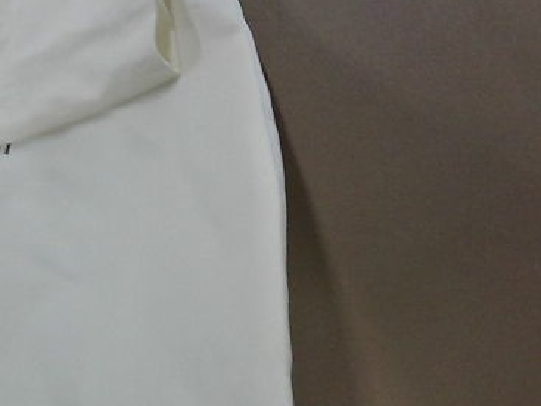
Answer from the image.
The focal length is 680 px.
- Tell me how far it is between the point at [507, 36] and the point at [364, 132].
(A) 7.5 cm
(B) 10.9 cm
(C) 15.8 cm
- A
- Guess how far the point at [11, 143] is from the lens.
(A) 35.3 cm
(B) 62.2 cm
- A
- Estimate how far from the lens the point at [535, 189] is.
(A) 61.5 cm
(B) 28.9 cm
(C) 6.4 cm
(D) 13.6 cm
- B
- At what distance from the camera does the point at [491, 340] appear?
(A) 17.5 cm
(B) 28.8 cm
- B
- Please estimate how far the point at [336, 304] lies from the point at [491, 340].
(A) 12.4 cm
(B) 1.9 cm
(C) 6.7 cm
(D) 3.6 cm
- C
- Determine the distance from the point at [535, 189] to the point at [11, 143].
(A) 14.3 cm
(B) 25.7 cm
(C) 7.9 cm
- B
